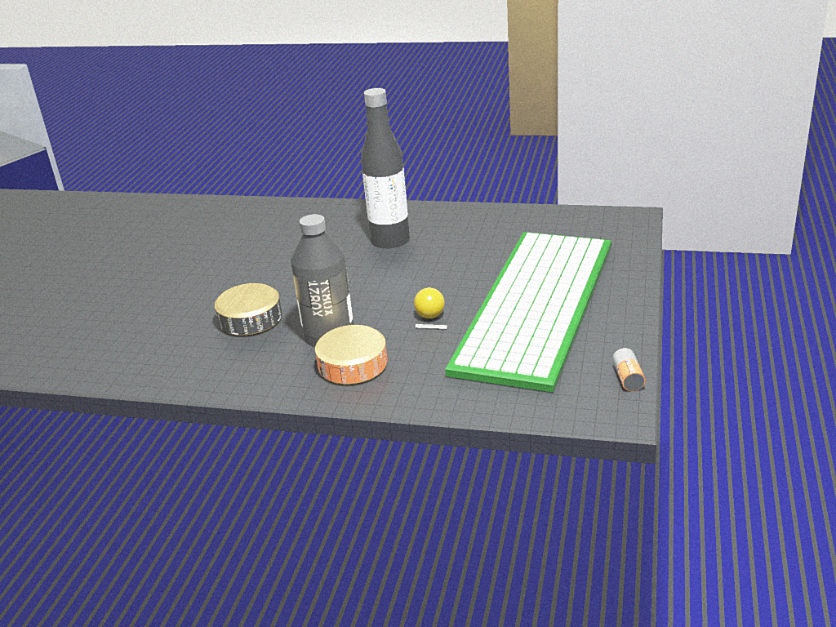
<question>Estimate the distance from the camera to the battery at pixel (629, 370).</question>
<answer>106 cm</answer>
<question>Is the can at pixel (248, 309) set back farther from the camera than point (200, 545)? True or false?</question>
<answer>false</answer>
<question>Determine the distance from point (394, 427) to the bottle at pixel (320, 281).</question>
<answer>21 cm</answer>
<question>I want to know how far point (397, 232) is from point (200, 545).</question>
<answer>116 cm</answer>
<question>From the camera's point of view, which is nearer: point (207, 399) or point (783, 452)?</question>
<answer>point (207, 399)</answer>
<question>farther from camera: point (397, 232) than point (394, 427)? True or false?</question>
<answer>true</answer>
